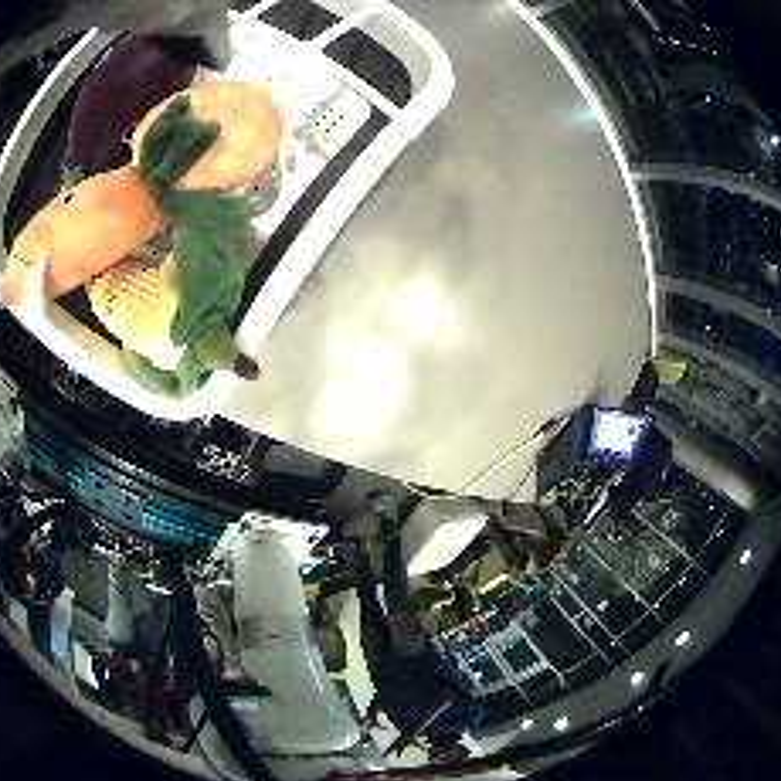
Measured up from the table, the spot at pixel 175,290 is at fourteen centimetres.
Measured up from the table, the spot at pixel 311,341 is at zero centimetres.
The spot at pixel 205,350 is fourteen centimetres above the table.
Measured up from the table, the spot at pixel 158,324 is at fourteen centimetres.
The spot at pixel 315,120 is seven centimetres above the table.
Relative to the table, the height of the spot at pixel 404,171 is zero centimetres.
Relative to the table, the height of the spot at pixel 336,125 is eight centimetres.
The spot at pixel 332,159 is eight centimetres above the table.
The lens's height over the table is twenty-nine centimetres.
